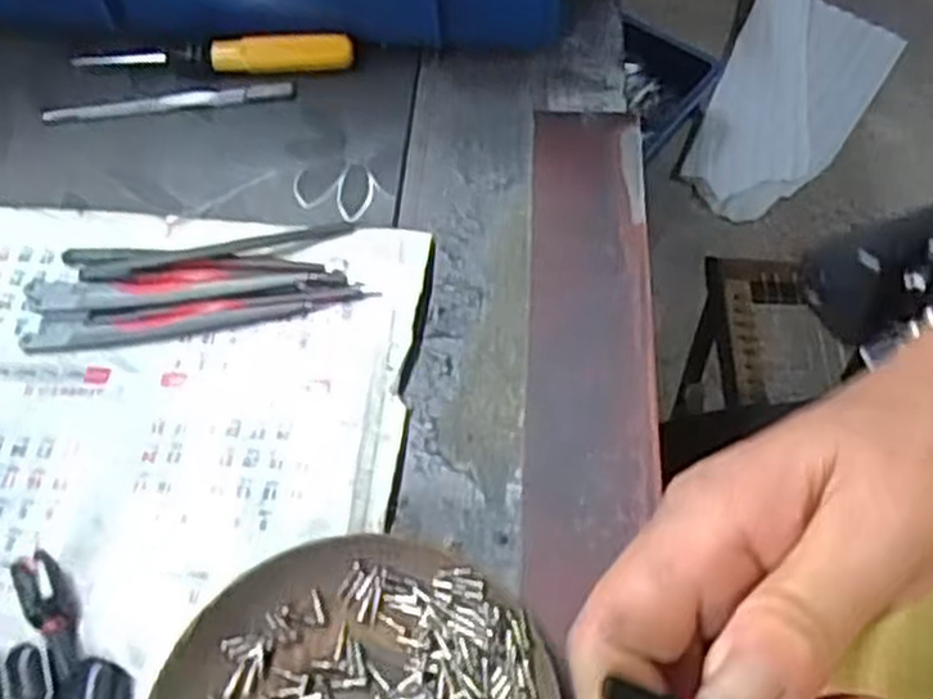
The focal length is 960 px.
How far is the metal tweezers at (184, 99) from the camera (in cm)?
43.3
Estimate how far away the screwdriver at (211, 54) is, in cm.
44.1
